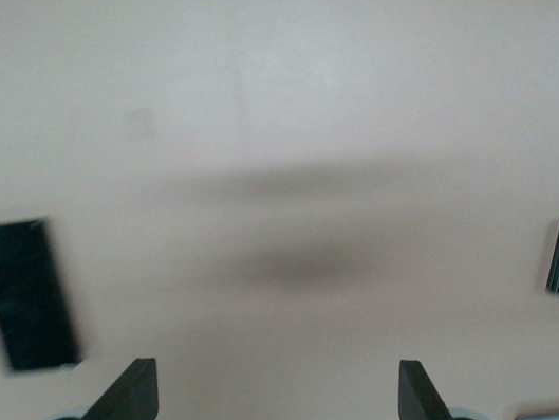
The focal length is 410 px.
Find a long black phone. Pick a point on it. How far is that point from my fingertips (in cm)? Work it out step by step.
Where the fingertips would meet: at (278, 369), depth ~ 16.4 cm
Long black phone: at (26, 293), depth ~ 40.4 cm
Ahead = object depth - fingertip depth = 40.4 - 16.4 = 24.0 cm
Right of the fingertips ~ -26.6 cm
Down from the fingertips ~ 1.7 cm
Total distance = sqrt(ahead**2 + right**2 + down**2) = sqrt(24.0**2 + (-26.6)**2 + 1.7**2) = 35.9 cm
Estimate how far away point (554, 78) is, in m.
0.39
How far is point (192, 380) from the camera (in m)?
0.44
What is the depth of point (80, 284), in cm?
41.2
